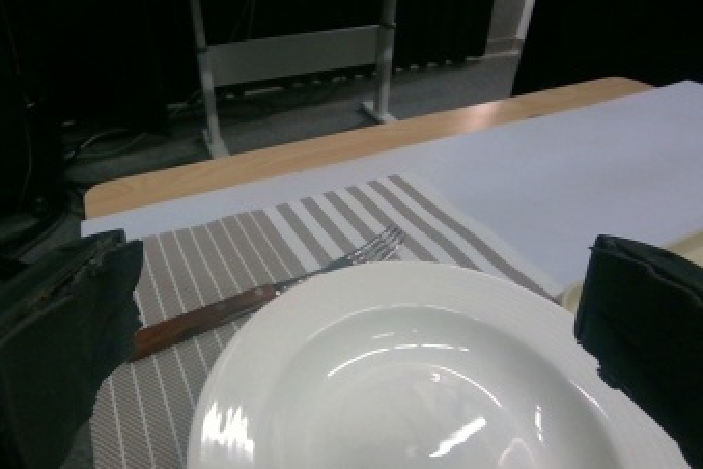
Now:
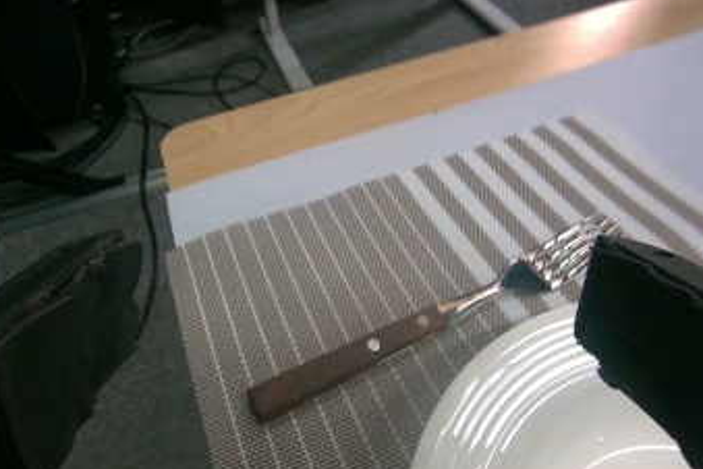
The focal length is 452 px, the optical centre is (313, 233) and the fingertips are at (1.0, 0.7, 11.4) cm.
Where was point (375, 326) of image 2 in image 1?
[225, 297]
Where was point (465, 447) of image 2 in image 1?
[256, 353]
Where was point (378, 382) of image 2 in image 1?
[222, 334]
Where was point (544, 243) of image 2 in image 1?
[359, 248]
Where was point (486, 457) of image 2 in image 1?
[272, 358]
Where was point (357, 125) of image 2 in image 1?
[245, 184]
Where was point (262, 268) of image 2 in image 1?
[148, 267]
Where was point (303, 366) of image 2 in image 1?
[166, 322]
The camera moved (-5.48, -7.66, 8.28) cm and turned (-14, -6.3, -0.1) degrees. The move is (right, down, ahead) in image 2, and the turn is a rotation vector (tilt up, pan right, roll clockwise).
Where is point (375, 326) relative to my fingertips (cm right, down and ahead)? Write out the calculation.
In image 1: (225, 297)
Lens distortion: small
Corrected for the turn = (225, 297) rotated by (14, 6.3, 0.1) degrees = (276, 186)
Disparity in y = 186 - 326 = -140 px
Pixels from centre = 186 - 233 = -47 px
Depth = (focal length × move down - pixels from centre × move ahead) / disparity = (452 × (-7.66) - (-47) × 8.28) / (-140) = (-3462.32 - (-389.16)) / (-140) = -3073.16 / (-140) = 22.0 cm
Right of the camera = (x - centre x) × depth / focal length = (375 - 313) × 22.0 / 452 = 3.0 cm
Down from the camera = (y - centre y) × depth / focal length = (326 - 233) × 22.0 / 452 = 4.5 cm
Offset = (right, down, depth) - fingertips = (3.0, 4.5, 22.0) - (1.0, 0.7, 11.4) = (2.0, 3.8, 10.6) cm
If I closed now, would that point be between the fingertips? no
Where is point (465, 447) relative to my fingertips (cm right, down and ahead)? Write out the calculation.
In image 1: (256, 353)
Lens distortion: small
Corrected for the turn = (256, 353) rotated by (14, 6.3, 0.1) degrees = (307, 239)
Disparity in y = 239 - 447 = -208 px
Pixels from centre = 239 - 233 = 6 px
Depth = (focal length × move down - pixels from centre × move ahead) / disparity = (452 × (-7.66) - 6 × 8.28) / (-208) = (-3462.32 - 49.68) / (-208) = -3512 / (-208) = 16.9 cm
Right of the camera = (x - centre x) × depth / focal length = (465 - 313) × 16.9 / 452 = 5.7 cm
Down from the camera = (y - centre y) × depth / focal length = (447 - 233) × 16.9 / 452 = 8.0 cm
Offset = (right, down, depth) - fingertips = (5.7, 8.0, 16.9) - (1.0, 0.7, 11.4) = (4.7, 7.3, 5.5) cm
If I closed now, would that point be between the fingertips? no
